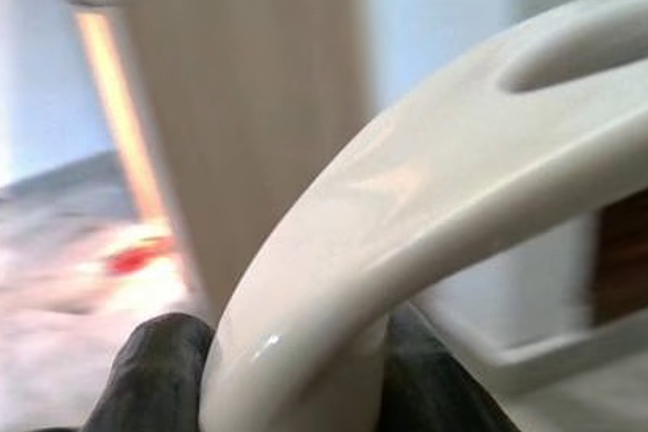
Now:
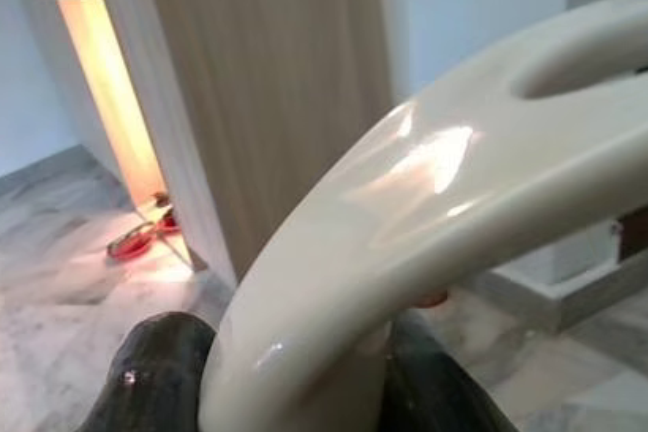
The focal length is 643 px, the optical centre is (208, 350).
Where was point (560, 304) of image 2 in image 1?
[516, 370]
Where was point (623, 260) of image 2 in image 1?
[589, 331]
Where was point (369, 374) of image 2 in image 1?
on the gripper
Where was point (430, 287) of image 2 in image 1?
on the gripper
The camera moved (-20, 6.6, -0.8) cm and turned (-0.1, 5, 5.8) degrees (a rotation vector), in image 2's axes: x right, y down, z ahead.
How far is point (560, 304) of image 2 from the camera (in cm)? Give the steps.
Same point in image 1: (516, 370)
Lens distortion: small
Without the rotation = (516, 370) rotated by (0.1, -5, -5.8) degrees = (450, 341)
Disparity in x = 450 - 560 = -110 px
Pixels from centre = 450 - 208 = 242 px
Depth = (focal length * move right - pixels from centre * move ahead) / disparity = (643 * (-20) - 242 * (-0.8)) / (-110) = (-12860 - (-193.6)) / (-110) = -12666.4 / (-110) = 115.1 cm
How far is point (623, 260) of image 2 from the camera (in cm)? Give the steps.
Same point in image 1: (589, 331)
Lens distortion: small
Without the rotation = (589, 331) rotated by (0.1, -5, -5.8) degrees = (513, 297)
Disparity in x = 513 - 623 = -110 px
Pixels from centre = 513 - 208 = 305 px
Depth = (focal length * move right - pixels from centre * move ahead) / disparity = (643 * (-20) - 305 * (-0.8)) / (-110) = (-12860 - (-244)) / (-110) = -12616 / (-110) = 114.7 cm
